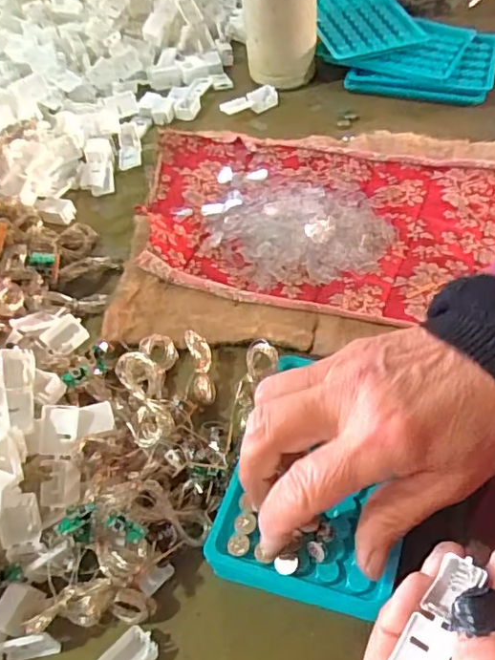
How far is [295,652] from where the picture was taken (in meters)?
0.265

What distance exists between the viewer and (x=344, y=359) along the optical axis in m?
0.253

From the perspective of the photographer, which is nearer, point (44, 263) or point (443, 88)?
point (44, 263)

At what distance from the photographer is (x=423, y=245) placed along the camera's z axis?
0.414m

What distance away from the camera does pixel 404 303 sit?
15.06 inches

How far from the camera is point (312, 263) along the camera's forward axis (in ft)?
1.357

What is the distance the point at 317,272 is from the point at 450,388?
199 mm

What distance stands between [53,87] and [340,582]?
493mm

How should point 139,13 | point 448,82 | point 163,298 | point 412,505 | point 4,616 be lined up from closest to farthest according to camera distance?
point 412,505
point 4,616
point 163,298
point 448,82
point 139,13

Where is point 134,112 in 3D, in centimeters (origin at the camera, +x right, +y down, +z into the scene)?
(-10.4, -20.1, 55.3)

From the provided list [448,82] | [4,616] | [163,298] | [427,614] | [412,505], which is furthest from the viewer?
[448,82]

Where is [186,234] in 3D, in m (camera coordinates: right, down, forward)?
(-0.046, -0.072, 0.445)

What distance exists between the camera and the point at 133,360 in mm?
329

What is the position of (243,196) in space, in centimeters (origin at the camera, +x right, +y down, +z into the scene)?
(-0.2, -10.7, 46.7)

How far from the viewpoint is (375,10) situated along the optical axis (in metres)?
0.580

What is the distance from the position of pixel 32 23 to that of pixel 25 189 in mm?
224

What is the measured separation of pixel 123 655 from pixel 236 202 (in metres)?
0.333

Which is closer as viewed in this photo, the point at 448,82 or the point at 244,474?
the point at 244,474

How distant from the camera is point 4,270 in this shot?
15.95 inches

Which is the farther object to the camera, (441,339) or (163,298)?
(163,298)

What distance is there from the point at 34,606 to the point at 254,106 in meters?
0.453

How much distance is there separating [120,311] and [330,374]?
7.74 inches

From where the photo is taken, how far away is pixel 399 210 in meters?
0.437
